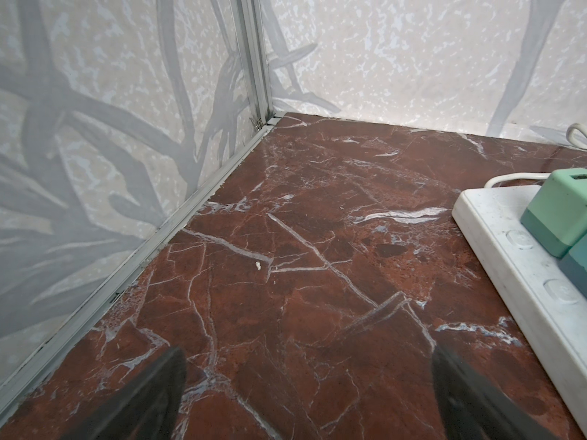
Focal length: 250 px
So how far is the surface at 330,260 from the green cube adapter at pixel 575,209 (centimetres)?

17.2 cm

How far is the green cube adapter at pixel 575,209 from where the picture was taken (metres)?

0.149 m

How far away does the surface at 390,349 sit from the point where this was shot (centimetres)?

16.8 cm

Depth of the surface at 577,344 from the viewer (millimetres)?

132 mm

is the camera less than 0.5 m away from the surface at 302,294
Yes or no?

Yes

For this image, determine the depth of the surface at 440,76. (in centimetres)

34.8 cm

